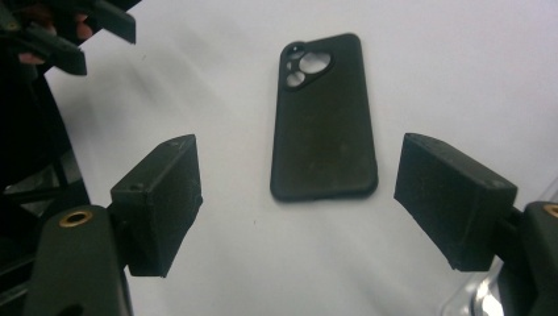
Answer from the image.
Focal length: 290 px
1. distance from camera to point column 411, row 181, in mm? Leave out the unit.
96
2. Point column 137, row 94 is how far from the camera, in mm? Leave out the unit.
345
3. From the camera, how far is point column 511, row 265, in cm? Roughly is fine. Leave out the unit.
7
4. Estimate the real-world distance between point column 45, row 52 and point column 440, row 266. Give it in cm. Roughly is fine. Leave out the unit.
30
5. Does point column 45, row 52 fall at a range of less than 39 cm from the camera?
Yes
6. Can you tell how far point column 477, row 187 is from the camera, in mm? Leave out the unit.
71
